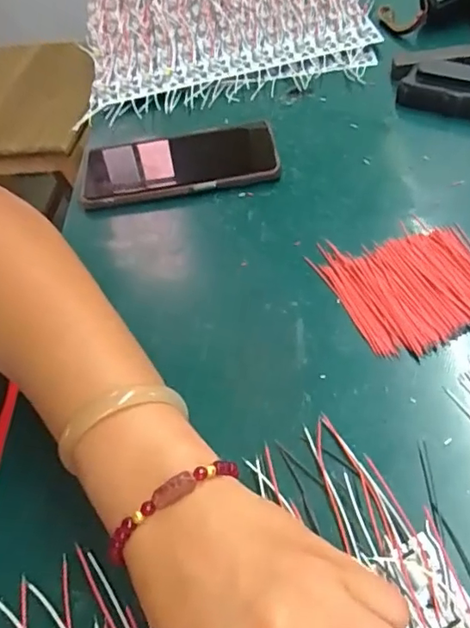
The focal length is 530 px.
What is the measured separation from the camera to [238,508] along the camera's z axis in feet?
0.714

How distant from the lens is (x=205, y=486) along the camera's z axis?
0.227 m

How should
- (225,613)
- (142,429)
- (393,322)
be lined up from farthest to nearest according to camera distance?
(393,322), (142,429), (225,613)

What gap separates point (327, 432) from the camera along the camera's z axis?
0.294 meters

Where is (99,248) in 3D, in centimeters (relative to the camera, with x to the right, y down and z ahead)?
(-10.3, -5.0, 43.3)

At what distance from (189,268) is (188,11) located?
0.370 m

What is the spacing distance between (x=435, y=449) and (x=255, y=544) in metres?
0.129

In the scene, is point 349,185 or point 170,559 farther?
point 349,185

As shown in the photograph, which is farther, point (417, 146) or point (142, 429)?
point (417, 146)

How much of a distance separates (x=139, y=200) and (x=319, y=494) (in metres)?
0.276

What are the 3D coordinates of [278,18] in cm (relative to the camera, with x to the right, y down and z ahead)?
(4.9, -31.2, 56.7)

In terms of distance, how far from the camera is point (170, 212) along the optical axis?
1.428 feet

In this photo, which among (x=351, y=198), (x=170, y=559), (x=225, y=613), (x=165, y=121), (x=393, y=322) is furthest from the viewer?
(x=165, y=121)

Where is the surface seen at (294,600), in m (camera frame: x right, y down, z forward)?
(0.021, 0.099, 0.179)

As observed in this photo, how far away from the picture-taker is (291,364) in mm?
331

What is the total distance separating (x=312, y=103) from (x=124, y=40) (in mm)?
229

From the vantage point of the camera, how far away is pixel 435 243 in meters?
0.356

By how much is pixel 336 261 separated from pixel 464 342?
10.5 cm

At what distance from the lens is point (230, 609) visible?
0.182 metres

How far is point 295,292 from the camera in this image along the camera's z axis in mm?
360

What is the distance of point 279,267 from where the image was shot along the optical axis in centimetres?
37.8

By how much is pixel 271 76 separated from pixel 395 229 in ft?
0.783

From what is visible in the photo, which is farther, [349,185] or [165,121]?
[165,121]
